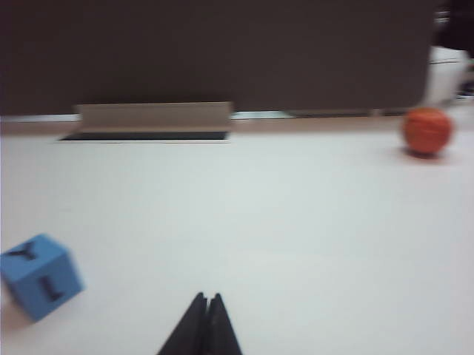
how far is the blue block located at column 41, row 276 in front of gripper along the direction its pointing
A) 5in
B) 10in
A

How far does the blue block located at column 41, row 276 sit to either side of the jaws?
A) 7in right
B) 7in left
B

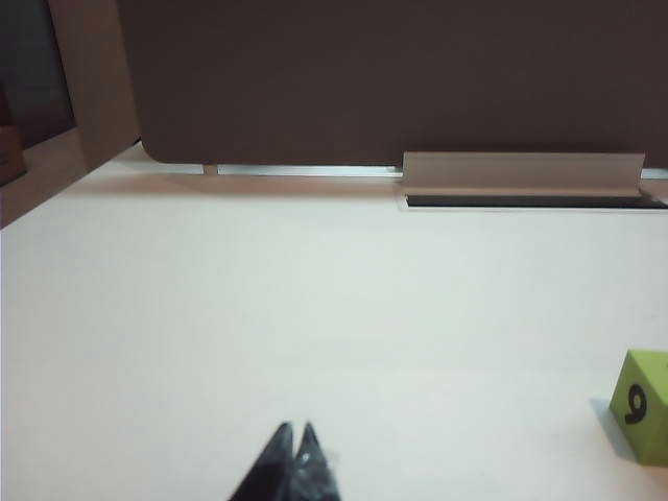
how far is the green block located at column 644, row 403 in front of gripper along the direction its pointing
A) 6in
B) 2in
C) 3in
A

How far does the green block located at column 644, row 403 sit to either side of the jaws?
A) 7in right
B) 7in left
A

